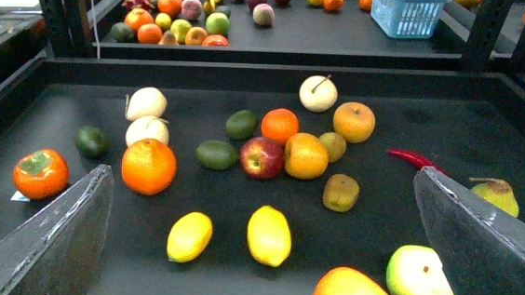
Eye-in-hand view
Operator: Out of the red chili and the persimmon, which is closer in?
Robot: The persimmon.
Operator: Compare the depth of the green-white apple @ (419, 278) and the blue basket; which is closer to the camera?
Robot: The green-white apple.
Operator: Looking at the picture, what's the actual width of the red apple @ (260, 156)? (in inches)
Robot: 3.2 in.
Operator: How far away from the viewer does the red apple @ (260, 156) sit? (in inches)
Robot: 26.3 in.
